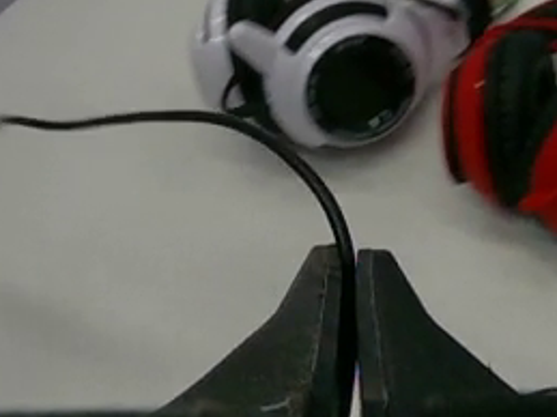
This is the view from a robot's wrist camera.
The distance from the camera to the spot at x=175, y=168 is 22.5 in.
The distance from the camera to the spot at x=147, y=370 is 18.5 in.
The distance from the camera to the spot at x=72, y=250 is 22.1 in.
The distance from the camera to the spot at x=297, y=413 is 3.1 in.
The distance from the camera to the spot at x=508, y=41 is 15.5 in.
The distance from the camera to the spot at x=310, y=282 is 5.0 in.
